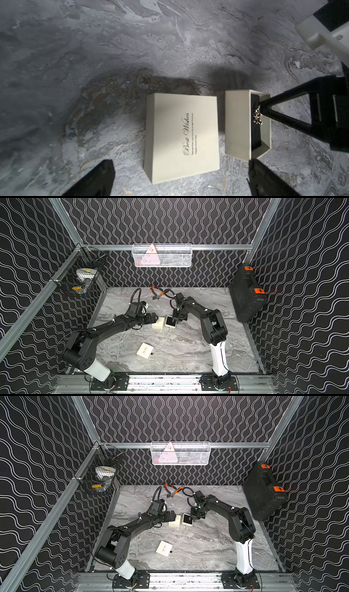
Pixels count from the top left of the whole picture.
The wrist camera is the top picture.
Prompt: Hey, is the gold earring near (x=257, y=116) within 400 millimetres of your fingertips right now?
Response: yes

